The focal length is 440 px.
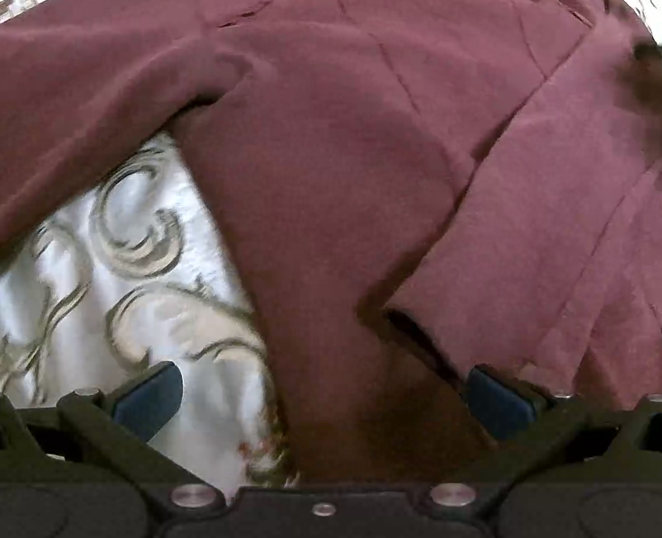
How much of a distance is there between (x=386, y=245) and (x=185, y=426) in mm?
101

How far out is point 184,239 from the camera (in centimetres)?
18.2

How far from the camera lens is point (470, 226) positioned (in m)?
0.18

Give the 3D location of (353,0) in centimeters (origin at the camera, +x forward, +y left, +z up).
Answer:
(27.6, -1.7, 19.2)

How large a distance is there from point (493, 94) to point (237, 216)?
0.576ft

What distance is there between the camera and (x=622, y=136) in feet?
0.82

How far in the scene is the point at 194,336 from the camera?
0.16 meters

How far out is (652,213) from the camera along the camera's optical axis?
230 millimetres

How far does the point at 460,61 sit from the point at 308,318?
198mm

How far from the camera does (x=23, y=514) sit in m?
0.05

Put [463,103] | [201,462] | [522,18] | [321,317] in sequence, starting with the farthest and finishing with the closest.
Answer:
[522,18]
[463,103]
[321,317]
[201,462]

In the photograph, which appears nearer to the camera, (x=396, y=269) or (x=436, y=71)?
(x=396, y=269)

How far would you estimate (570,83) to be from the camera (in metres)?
0.26

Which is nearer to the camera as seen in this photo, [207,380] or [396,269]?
[207,380]

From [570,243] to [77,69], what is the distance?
25.5 centimetres

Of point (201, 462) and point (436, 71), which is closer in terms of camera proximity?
point (201, 462)

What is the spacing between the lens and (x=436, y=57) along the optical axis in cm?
25.0

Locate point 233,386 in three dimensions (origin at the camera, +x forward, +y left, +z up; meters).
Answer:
(0.152, 0.034, -0.042)

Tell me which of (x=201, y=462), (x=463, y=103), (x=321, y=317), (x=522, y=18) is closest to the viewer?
(x=201, y=462)

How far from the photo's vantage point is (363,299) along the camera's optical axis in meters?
0.17

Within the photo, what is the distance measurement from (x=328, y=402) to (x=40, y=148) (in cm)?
15.3

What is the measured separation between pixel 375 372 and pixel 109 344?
97mm

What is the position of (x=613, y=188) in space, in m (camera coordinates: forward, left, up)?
(0.231, -0.174, 0.049)
